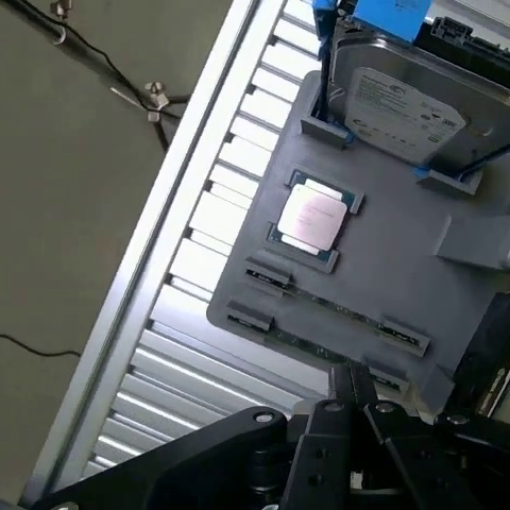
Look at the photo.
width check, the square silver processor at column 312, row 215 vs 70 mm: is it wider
no

